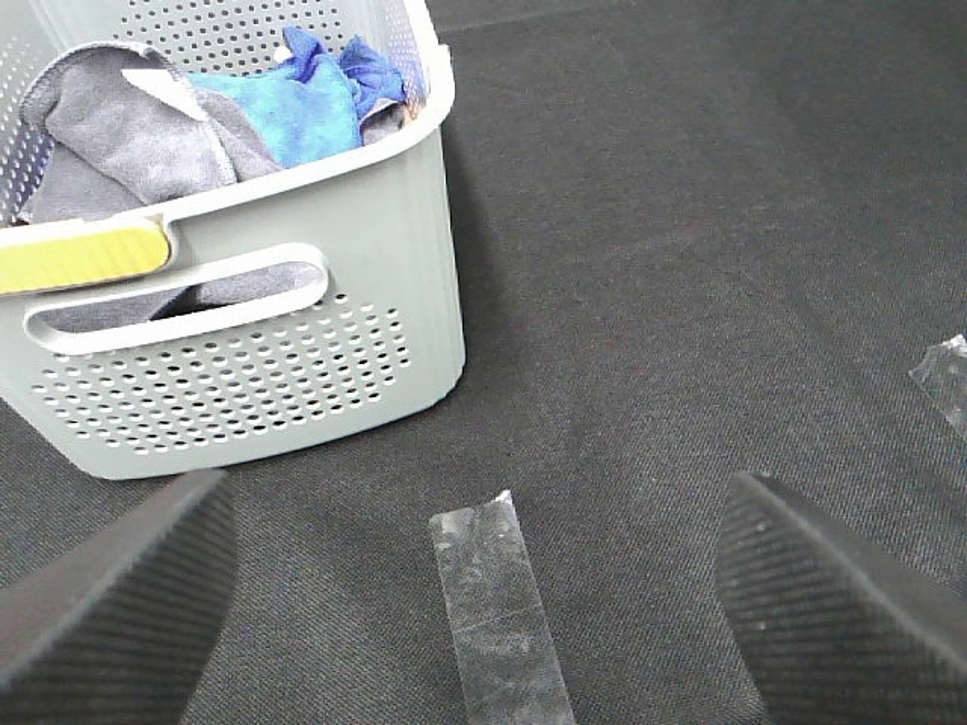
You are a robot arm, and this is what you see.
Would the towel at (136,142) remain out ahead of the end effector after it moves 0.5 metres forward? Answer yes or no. no
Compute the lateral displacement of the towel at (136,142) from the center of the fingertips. Roughly 0.185 metres to the left.
